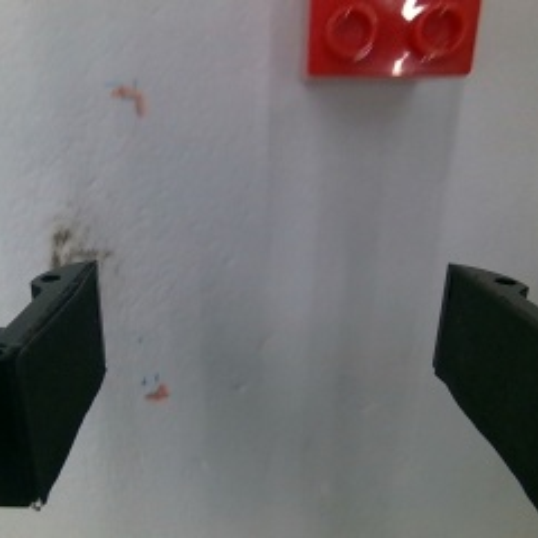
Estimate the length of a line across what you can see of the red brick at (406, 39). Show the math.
Physical size ≈ 3.1 cm
Opposite edges: (308, 39), (476, 39)
Apparent size = 476 − 308 = 168 px
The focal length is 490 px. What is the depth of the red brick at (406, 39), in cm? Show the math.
Depth = focal length × physical size ÷ apparent size = 490 × 3.1 ÷ 168 = 9.0 cm
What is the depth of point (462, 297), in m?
0.096
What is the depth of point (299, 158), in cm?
14.7
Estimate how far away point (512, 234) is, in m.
0.151
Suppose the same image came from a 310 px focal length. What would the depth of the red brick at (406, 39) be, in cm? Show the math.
Depth = focal length × physical size ÷ apparent size = 310 × 3.1 ÷ 168 = 5.7 cm
